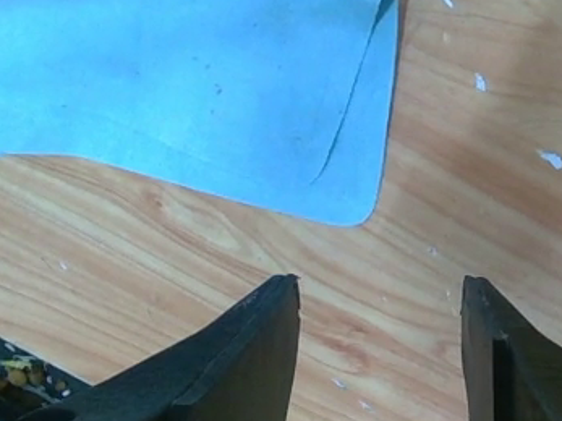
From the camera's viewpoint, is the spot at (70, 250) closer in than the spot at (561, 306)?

No

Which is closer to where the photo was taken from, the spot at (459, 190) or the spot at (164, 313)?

The spot at (459, 190)

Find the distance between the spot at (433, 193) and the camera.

17.9 cm

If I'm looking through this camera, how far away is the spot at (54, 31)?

19.8 cm

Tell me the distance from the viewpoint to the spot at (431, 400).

20.1 cm

